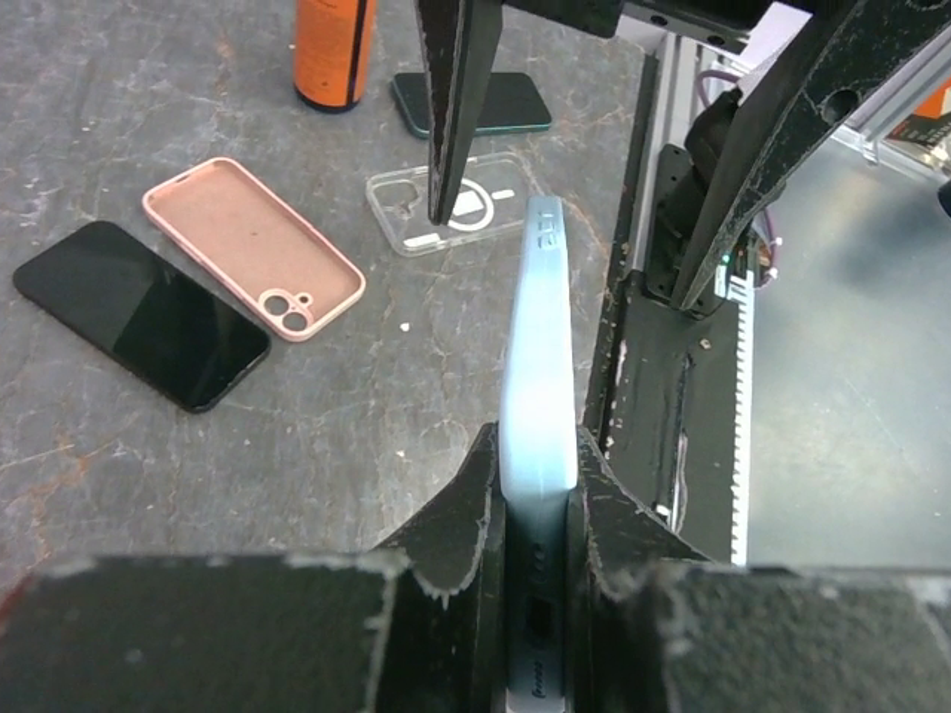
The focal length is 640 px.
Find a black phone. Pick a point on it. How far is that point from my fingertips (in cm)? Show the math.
Where the fingertips would meet: at (539, 438), depth ≈ 14.9 cm
Black phone: at (104, 285), depth ≈ 40.9 cm
Ahead = object depth - fingertip depth = 40.9 - 14.9 = 26.0 cm
Right of the fingertips ≈ -28.2 cm
Down from the fingertips ≈ -6.5 cm
Total distance = sqrt(ahead^2 + right^2 + down^2) = sqrt(26.0^2 + (-28.2)^2 + (-6.5)^2) = 38.9 cm
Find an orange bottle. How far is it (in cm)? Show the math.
Pixel: (329, 89)
Edge pixels: (295, 50), (367, 57)
Span in pixels = sqrt((367 - 295)^2 + (57 - 50)^2) = 72 px
Actual span ≈ 5.5 cm
Depth = focal length * actual span / span in pixels = 640 * 5.5 / 72 = 48.9 cm
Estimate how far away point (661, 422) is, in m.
0.522
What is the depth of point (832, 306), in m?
0.662
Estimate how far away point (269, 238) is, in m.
0.469
